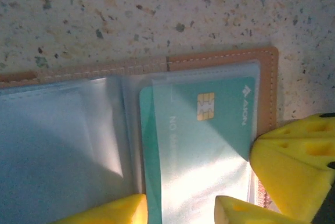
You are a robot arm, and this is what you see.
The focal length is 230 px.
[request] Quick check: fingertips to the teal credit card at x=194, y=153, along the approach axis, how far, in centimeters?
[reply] 1.6
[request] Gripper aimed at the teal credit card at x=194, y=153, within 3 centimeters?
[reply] Yes.
